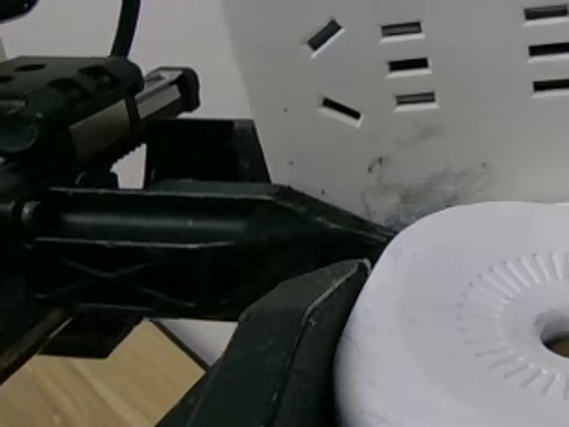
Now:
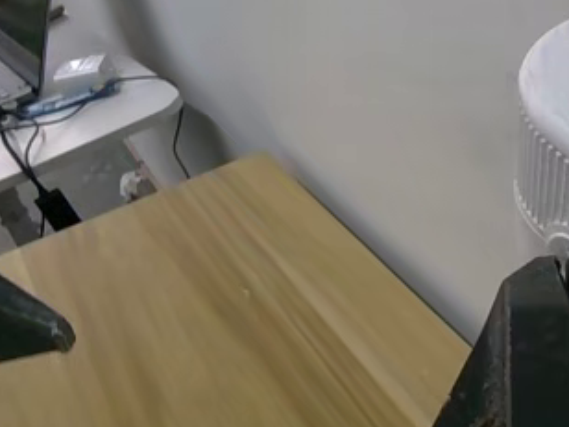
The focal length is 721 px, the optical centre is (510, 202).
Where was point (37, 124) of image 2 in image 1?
out of view
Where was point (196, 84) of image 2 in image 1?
hidden
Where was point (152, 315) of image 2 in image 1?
out of view
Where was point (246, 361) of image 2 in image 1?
out of view
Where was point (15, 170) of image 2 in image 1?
out of view
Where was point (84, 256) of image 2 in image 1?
out of view
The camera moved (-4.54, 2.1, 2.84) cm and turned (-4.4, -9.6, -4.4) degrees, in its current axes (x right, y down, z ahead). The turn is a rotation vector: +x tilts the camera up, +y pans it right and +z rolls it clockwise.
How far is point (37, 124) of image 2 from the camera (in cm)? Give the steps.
Same point in image 1: out of view, so can't triangulate
Estimated depth ≈ 77.1 cm
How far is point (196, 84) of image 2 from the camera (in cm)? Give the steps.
Same point in image 1: hidden, so can't triangulate
Estimated depth ≈ 74.1 cm
